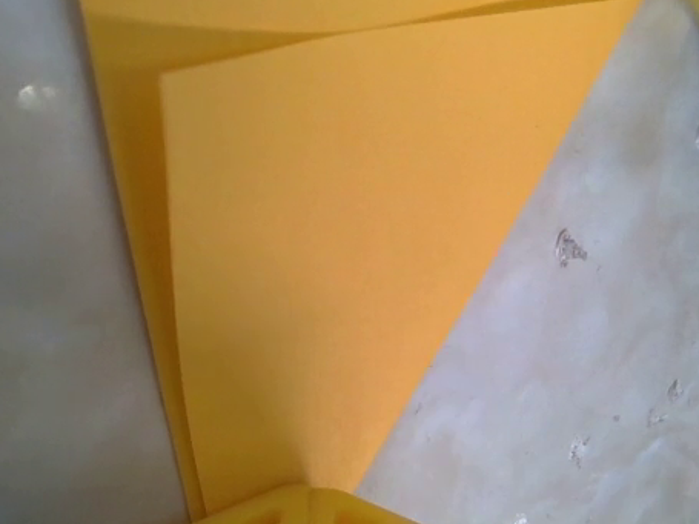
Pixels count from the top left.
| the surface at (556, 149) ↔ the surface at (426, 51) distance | 3.8cm |
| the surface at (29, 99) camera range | 5.6cm |
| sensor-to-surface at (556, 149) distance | 11.1cm |
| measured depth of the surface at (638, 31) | 11.8cm |
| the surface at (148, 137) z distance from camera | 6.2cm |
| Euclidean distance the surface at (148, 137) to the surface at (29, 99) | 1.2cm |
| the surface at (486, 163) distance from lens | 9.8cm |
